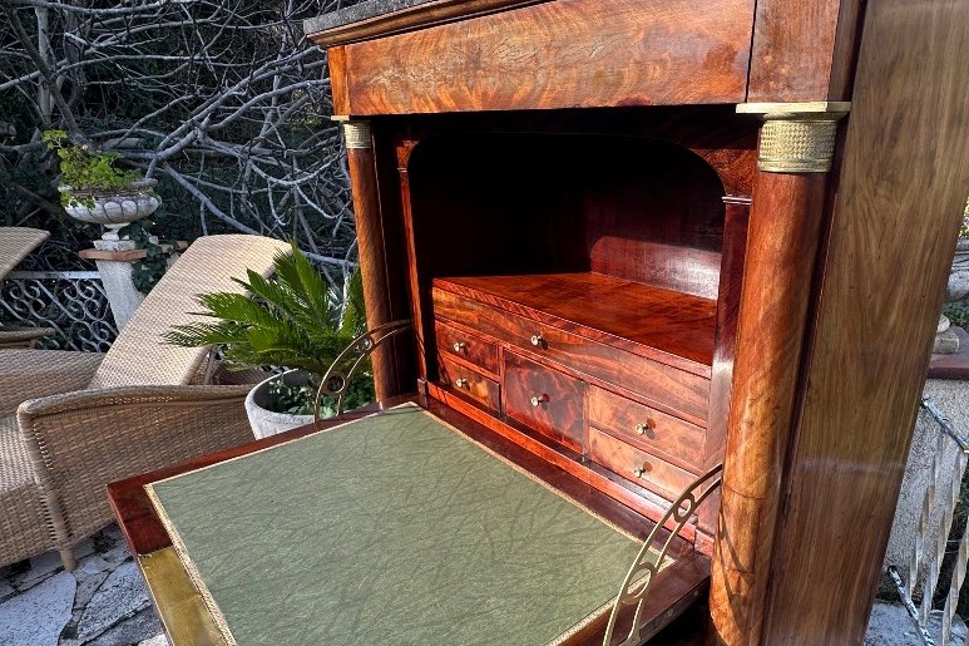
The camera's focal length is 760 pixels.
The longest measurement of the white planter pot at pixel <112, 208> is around 41cm.
